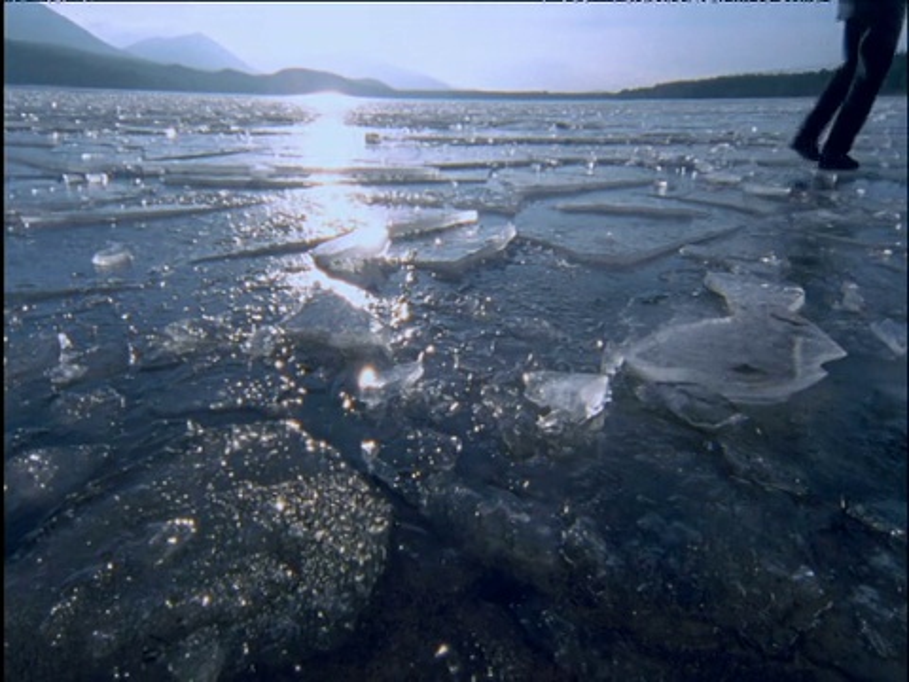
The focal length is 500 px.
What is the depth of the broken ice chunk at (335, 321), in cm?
135.9
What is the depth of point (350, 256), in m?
1.94
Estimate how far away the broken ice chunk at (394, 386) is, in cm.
115.4
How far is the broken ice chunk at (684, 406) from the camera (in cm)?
105.6
